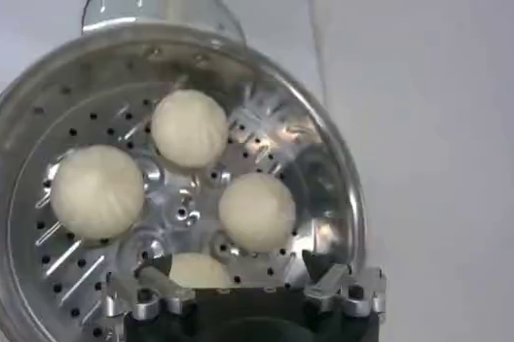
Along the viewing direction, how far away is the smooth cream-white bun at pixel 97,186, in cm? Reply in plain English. The smooth cream-white bun at pixel 97,186 lies at roughly 23.8 centimeters from the camera.
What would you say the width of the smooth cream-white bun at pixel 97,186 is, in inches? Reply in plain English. From the image, the width of the smooth cream-white bun at pixel 97,186 is estimated at 2.8 inches.
